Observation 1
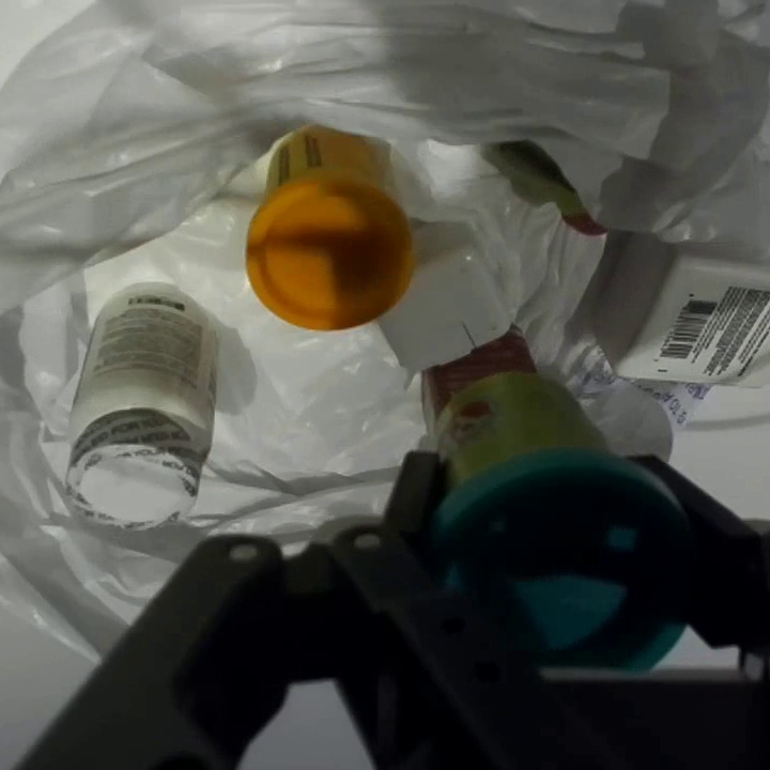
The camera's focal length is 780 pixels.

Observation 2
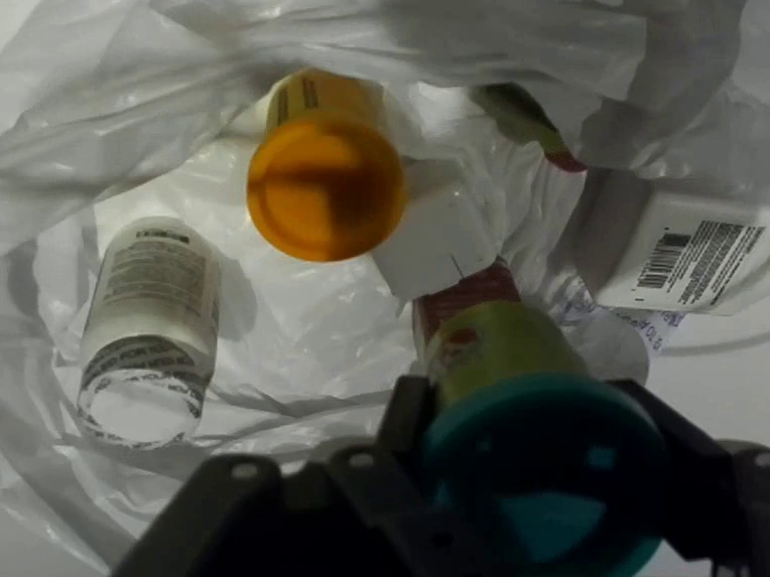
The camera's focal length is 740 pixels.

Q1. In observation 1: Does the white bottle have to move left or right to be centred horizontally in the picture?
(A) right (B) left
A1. (A) right

